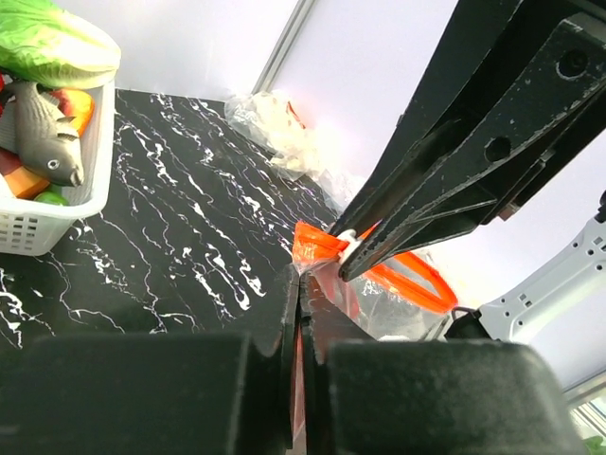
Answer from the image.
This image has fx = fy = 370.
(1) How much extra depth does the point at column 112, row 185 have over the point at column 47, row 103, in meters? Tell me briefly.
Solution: Close to 0.10 m.
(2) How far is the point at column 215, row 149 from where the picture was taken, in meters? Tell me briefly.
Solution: Looks like 0.76 m.
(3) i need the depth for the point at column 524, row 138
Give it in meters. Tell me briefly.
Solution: Looks like 0.13 m.
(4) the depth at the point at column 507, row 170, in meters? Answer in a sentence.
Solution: Its depth is about 0.16 m.
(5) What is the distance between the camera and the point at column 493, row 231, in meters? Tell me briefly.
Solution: 0.76 m, roughly.
